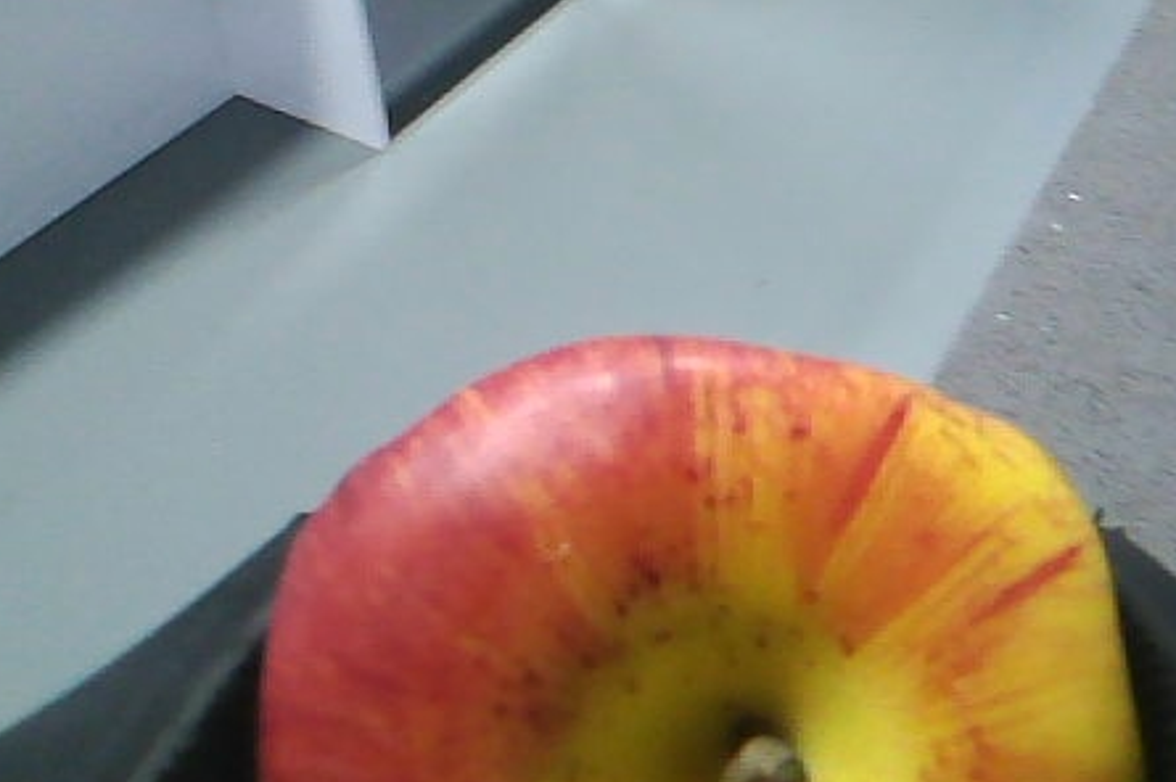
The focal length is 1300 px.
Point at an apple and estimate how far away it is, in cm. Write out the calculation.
Position in the image: (698, 648)
Edges: (268, 651), (1121, 651)
Span in pixels = 1121 - 268 = 853 px
Actual span ≈ 5.8 cm
Depth = focal length · actual span / span in pixels = 1300 · 5.8 / 853 = 8.8 cm
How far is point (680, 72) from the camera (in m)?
2.324
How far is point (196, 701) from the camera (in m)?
0.083
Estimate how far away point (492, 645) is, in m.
0.086
